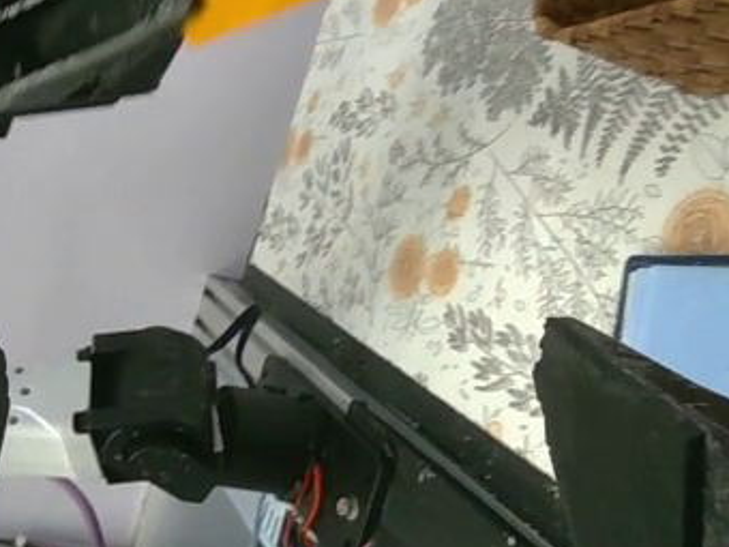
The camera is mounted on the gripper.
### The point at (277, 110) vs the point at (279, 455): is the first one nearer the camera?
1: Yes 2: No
2

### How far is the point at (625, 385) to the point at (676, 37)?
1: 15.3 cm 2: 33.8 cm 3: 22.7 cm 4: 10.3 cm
3

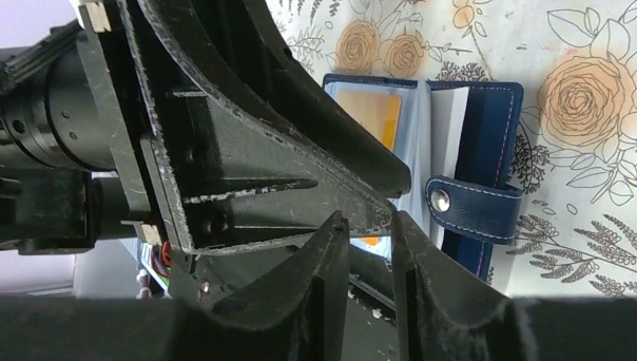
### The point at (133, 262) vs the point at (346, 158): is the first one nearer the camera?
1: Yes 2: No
2

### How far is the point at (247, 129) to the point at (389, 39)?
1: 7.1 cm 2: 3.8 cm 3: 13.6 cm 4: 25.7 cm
3

